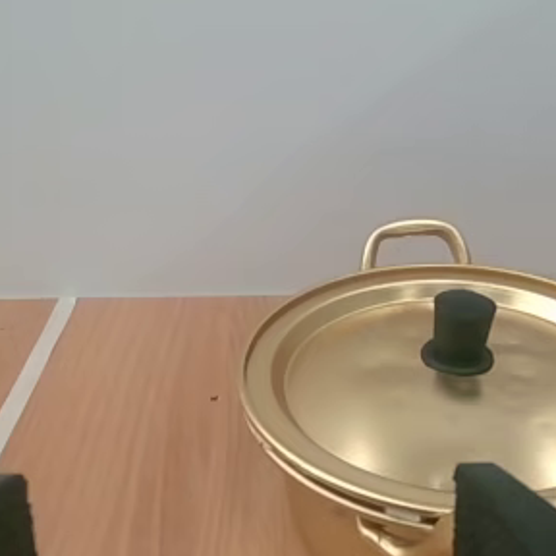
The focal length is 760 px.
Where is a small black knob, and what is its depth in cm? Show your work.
Position in the image: (458, 352)
Opposite edges: (456, 373), (460, 290)
Apparent span = sqrt((460 - 456)**2 + (373 - 290)**2) = 83 px
True span ~ 3.1 cm
Depth = focal length * true span / apparent span = 760 * 3.1 / 83 = 28.4 cm
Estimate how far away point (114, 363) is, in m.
0.428
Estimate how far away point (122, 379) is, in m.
0.414
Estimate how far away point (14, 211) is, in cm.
46.3
